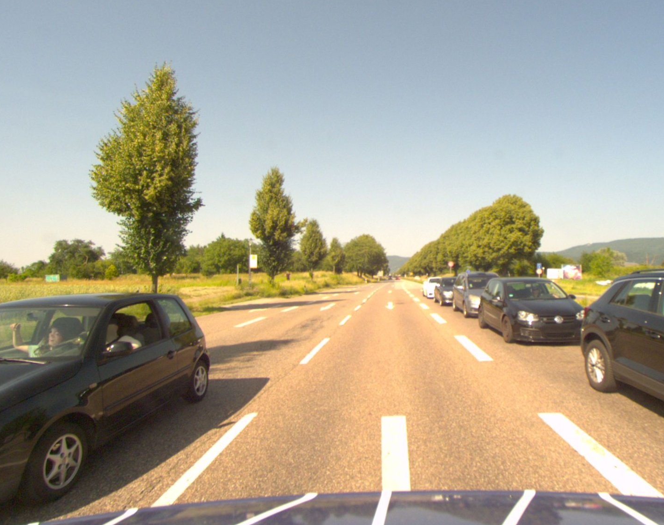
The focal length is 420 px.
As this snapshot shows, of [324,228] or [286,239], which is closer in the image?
[286,239]

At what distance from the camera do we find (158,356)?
15.4ft

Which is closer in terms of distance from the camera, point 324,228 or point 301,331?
point 301,331

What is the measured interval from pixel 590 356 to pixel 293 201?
3630 centimetres

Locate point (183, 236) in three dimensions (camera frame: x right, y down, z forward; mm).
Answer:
(-6755, -1186, 21124)

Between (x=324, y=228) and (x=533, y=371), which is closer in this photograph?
(x=533, y=371)

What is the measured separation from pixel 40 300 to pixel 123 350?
66.4ft

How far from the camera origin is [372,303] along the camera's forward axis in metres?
24.2

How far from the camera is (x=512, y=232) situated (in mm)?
73891

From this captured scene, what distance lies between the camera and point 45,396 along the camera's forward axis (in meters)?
3.47

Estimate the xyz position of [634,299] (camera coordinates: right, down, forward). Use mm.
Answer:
(3556, 422, 4504)

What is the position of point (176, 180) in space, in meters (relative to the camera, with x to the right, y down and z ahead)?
(-6.54, -3.54, 19.73)

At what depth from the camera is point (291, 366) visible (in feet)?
26.2

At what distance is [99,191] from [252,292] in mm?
15103

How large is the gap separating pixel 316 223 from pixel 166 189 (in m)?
41.5

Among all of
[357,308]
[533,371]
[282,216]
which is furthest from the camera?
[282,216]

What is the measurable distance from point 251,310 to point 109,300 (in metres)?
9.19

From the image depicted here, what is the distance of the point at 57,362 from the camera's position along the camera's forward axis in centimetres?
388

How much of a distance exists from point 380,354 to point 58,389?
619cm

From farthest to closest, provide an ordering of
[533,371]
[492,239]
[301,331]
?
1. [492,239]
2. [301,331]
3. [533,371]

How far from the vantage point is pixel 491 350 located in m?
8.71

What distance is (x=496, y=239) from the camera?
234 ft

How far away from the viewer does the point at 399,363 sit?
306 inches
